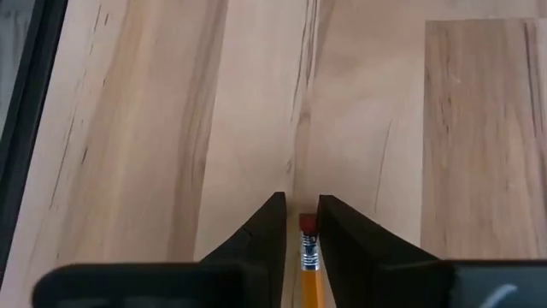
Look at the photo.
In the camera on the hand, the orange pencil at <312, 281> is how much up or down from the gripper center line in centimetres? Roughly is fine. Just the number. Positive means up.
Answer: -2
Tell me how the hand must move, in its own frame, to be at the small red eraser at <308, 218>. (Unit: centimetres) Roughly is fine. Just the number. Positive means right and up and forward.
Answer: [0, 0, -1]
